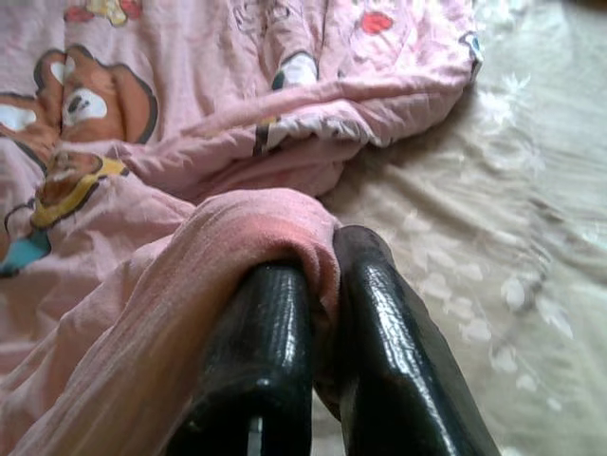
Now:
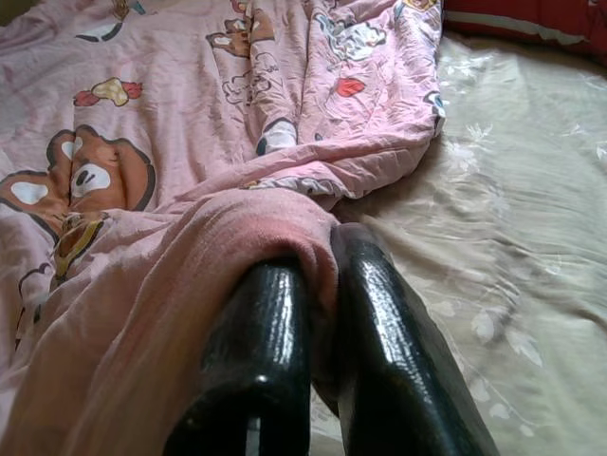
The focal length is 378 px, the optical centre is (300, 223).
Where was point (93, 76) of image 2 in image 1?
out of view
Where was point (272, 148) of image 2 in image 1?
[291, 83]
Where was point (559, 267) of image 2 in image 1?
[596, 234]
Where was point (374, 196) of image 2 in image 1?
[399, 146]
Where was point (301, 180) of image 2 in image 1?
[326, 120]
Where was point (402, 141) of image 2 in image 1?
[436, 84]
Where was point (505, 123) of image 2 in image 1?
[545, 75]
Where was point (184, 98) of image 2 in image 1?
[190, 22]
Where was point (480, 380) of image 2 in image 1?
[507, 349]
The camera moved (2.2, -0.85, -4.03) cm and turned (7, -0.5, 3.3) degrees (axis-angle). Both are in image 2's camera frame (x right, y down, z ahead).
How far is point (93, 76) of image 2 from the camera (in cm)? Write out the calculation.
Match in image 1: out of view, so can't triangulate
Estimated depth ≈ 63.9 cm
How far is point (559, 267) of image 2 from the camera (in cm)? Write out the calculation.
Match in image 1: (596, 234)
Lens distortion: small
Corrected for the turn = (596, 234) rotated by (-7, 0.5, -3.3) degrees = (605, 263)
Shift in x = 605 − 559 = 46 px
Pixels from centre = 605 − 300 = 305 px
Depth = (focal length × move right − pixels from centre × move ahead) / shift = (378 × 2.2 − 305 × (-4.03)) / 46 = (831.6 − (-1229.15)) / 46 = 2060.75 / 46 = 44.8 cm
